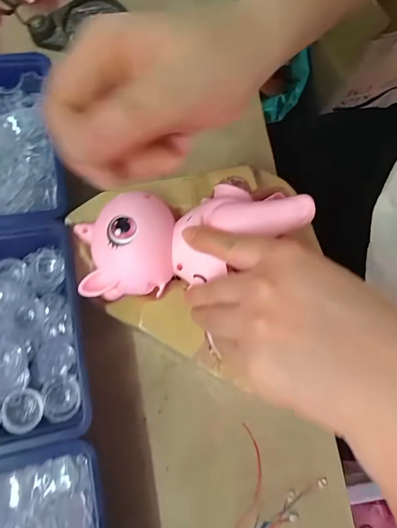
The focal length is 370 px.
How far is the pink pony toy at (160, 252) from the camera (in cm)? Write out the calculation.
Edge pixels: (75, 234), (315, 206)
Physical size ~ 16.1 cm
Size in pixels = sqrt((315 - 75)**2 + (234 - 206)**2) = 242 px
Depth = focal length * physical size / size in pixels = 370 * 16.1 / 242 = 24.6 cm
